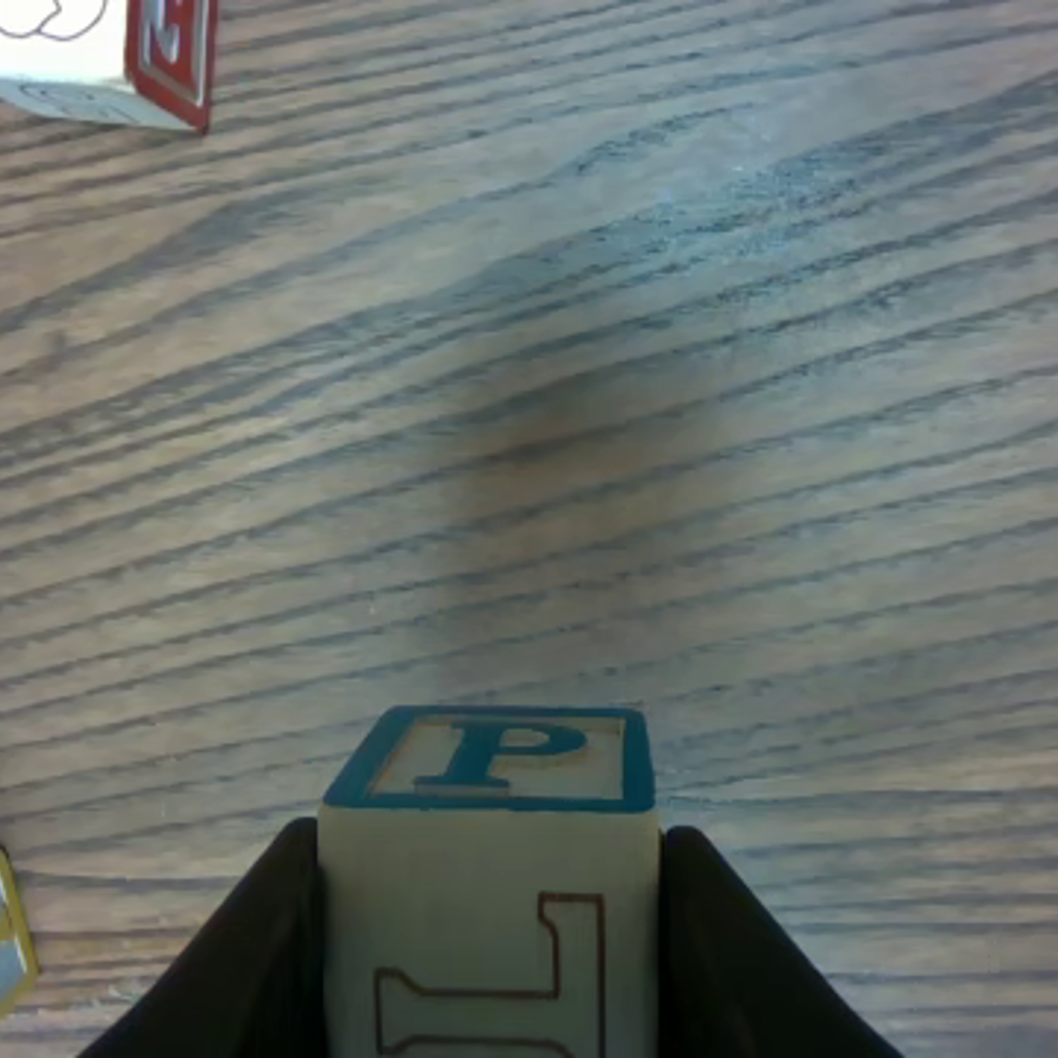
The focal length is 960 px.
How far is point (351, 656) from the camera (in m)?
0.18
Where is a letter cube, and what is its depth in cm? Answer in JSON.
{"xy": [489, 841], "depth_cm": 7.9}
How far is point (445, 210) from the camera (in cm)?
16.8
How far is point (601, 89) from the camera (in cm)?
16.3
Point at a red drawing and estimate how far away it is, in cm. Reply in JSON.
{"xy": [495, 1009], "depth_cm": 8.0}
